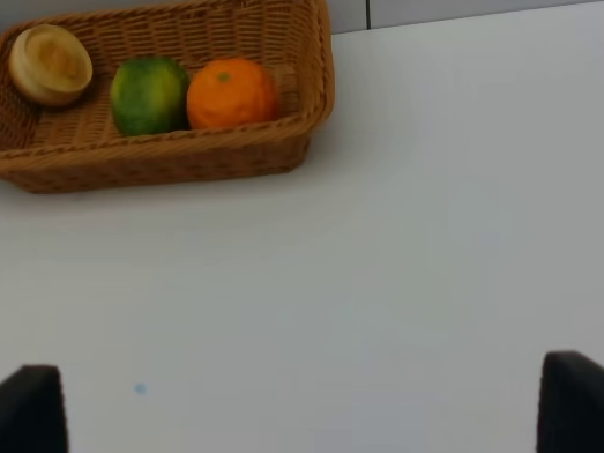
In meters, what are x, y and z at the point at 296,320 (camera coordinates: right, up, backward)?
(-0.004, -0.062, -0.460)

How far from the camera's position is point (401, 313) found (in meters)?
0.455

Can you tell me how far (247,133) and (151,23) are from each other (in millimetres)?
201

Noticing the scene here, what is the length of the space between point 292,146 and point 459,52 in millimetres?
212

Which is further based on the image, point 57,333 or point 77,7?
point 77,7

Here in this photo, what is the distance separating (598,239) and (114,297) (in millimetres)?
334

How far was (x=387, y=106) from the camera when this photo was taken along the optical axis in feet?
1.958

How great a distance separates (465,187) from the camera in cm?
52.4

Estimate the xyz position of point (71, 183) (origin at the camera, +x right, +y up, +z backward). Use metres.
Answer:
(-0.184, 0.035, -0.550)

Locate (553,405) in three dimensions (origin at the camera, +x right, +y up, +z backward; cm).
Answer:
(4.3, -3.1, -12.3)

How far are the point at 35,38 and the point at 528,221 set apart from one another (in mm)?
427

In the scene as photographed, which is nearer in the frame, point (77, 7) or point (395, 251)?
point (395, 251)

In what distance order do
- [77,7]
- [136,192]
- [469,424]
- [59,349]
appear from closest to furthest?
[469,424] < [59,349] < [136,192] < [77,7]

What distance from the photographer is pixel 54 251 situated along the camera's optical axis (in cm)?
52.6

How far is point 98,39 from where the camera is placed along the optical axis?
634 millimetres

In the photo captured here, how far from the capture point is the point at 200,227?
52.7cm

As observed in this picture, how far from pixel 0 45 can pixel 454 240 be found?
0.431 meters

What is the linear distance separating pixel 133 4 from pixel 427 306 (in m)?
0.404

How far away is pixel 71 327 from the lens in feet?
1.565

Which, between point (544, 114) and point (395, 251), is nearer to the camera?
point (395, 251)

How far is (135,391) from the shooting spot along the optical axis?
0.438 metres

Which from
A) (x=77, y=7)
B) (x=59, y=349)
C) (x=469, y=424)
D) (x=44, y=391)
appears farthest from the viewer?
(x=77, y=7)

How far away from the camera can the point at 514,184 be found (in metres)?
0.520
